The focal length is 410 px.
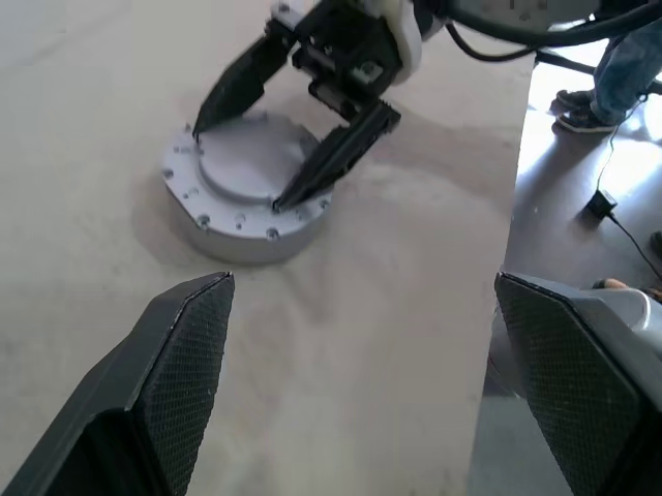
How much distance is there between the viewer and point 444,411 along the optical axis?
0.186 metres

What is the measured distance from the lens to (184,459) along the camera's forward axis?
7.0cm

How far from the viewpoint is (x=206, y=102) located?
0.223m

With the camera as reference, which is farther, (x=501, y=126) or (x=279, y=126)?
(x=501, y=126)

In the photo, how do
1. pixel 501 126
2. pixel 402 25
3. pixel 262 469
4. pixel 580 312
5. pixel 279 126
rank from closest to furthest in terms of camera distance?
pixel 580 312 < pixel 262 469 < pixel 402 25 < pixel 279 126 < pixel 501 126

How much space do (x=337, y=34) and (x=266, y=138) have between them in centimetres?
6.7

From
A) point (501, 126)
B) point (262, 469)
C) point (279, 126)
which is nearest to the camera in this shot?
point (262, 469)

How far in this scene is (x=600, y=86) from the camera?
1352mm

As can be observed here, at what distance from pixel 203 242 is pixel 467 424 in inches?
6.10

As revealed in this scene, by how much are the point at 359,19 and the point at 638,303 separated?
0.353 m

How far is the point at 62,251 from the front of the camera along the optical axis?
21.9cm

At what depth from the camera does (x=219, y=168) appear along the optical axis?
8.26 inches

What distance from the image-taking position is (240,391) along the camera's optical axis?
0.182 meters

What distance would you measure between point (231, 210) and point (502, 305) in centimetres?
14.4

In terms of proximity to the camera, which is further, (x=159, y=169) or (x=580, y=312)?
(x=159, y=169)

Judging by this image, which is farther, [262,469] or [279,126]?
[279,126]

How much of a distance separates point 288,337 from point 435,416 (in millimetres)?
78

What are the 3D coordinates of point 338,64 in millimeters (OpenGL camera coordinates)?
(3, 92, -198)

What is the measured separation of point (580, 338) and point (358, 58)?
0.172m

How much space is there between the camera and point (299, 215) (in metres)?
0.212

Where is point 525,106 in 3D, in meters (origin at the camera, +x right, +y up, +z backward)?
(0.171, 0.128, -0.357)

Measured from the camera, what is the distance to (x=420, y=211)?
0.263m

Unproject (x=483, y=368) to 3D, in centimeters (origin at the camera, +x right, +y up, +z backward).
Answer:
(7.5, -5.8, -20.1)
